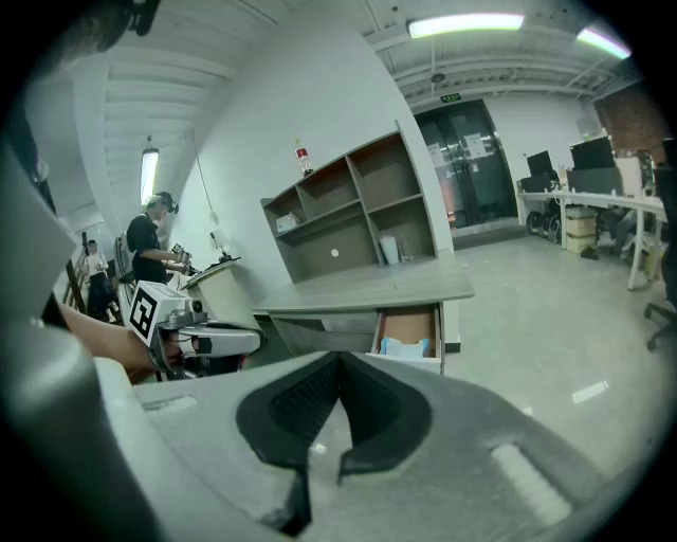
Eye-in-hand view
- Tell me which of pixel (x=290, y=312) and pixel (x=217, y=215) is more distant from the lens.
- pixel (x=217, y=215)
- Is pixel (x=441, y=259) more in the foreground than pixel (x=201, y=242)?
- yes
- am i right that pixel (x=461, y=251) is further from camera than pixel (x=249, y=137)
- yes
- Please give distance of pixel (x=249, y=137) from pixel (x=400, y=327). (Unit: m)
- ~1.552 m
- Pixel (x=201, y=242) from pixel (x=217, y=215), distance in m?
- ~0.745 m
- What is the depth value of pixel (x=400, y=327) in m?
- ~0.518 m
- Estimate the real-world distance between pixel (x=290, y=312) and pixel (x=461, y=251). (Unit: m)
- ~2.954 m
